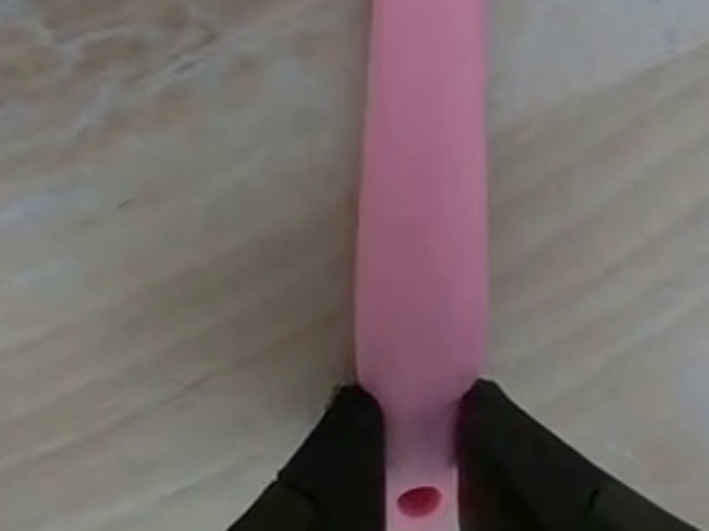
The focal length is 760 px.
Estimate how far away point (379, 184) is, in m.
0.088
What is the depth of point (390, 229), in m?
0.090
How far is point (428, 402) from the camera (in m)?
0.097
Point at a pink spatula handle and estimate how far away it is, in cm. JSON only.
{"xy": [421, 247], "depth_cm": 9.1}
